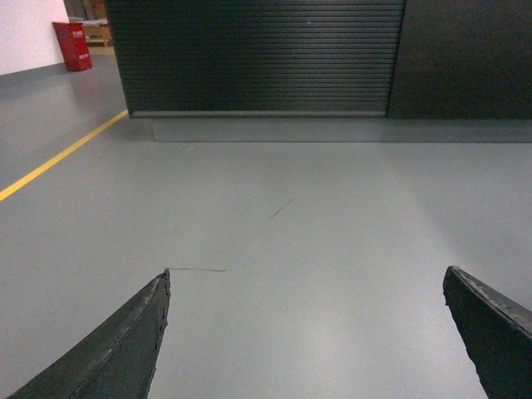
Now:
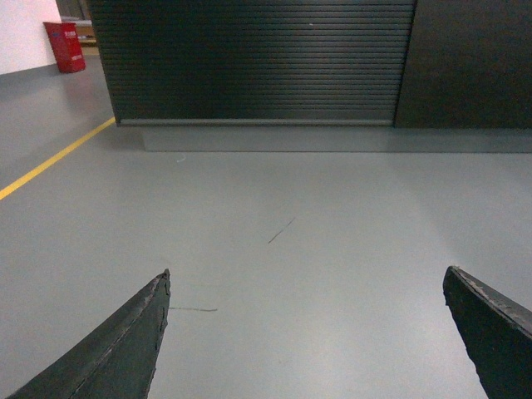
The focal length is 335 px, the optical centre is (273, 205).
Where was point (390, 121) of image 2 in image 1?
[383, 112]
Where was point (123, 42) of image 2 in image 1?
[136, 39]
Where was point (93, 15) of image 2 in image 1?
[110, 14]
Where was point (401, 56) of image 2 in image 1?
[392, 51]
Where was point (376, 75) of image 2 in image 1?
[370, 69]
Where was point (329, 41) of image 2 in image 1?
[326, 38]
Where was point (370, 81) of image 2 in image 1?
[364, 75]
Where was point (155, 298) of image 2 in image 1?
on the gripper
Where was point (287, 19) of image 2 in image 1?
[287, 18]
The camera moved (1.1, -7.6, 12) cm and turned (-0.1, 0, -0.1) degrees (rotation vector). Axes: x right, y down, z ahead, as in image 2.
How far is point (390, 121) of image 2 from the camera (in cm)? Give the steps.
In image 1: (383, 112)
Lens distortion: small
With the camera's turn undone = (383, 112) rotated by (0.1, 0, 0.1) degrees = (383, 112)
Parallax in y = 112 - 121 = -9 px, too small to triangulate
Depth ≈ 155.9 cm
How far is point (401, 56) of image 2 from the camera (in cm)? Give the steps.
In image 1: (392, 51)
Lens distortion: small
With the camera's turn undone = (392, 51) rotated by (0.1, 0, 0.1) degrees = (392, 50)
Parallax in x = 392 - 401 = -9 px, too small to triangulate
Depth ≈ 142.8 cm
